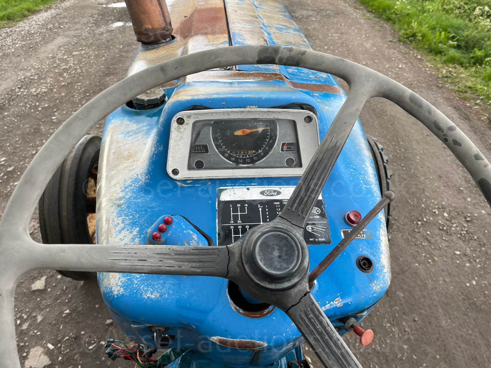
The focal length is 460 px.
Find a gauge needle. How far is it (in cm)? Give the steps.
Pixel: (248, 131)
Edges: (233, 133), (269, 127)
Span in the image = sqrt((269 - 233)**2 + (133 - 127)**2) = 36 px
True span ~ 5.8 cm
Depth = focal length * true span / span in the image = 460 * 5.8 / 36 = 74.1 cm
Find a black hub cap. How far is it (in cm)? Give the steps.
Pixel: (275, 256)
Edges: (252, 229), (297, 282)
Span in the image = sqrt((297 - 252)**2 + (282 - 229)**2) = 70 px
True span ~ 7.0 cm
Depth = focal length * true span / span in the image = 460 * 7.0 / 70 = 46.0 cm
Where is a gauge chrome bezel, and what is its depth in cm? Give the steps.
Pixel: (251, 171)
Edges: (170, 148), (317, 136)
Span in the image = sqrt((317 - 170)**2 + (148 - 136)**2) = 147 px
True span ~ 23.5 cm
Depth = focal length * true span / span in the image = 460 * 23.5 / 147 = 73.5 cm
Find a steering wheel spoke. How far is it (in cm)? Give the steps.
Pixel: (136, 259)
Edges: (37, 254), (227, 262)
Span in the image = sqrt((227 - 37)**2 + (262 - 254)**2) = 190 px
True span ~ 19.2 cm
Depth = focal length * true span / span in the image = 460 * 19.2 / 190 = 46.5 cm
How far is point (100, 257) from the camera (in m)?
0.462
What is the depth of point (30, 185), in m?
0.521
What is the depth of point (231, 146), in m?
0.734
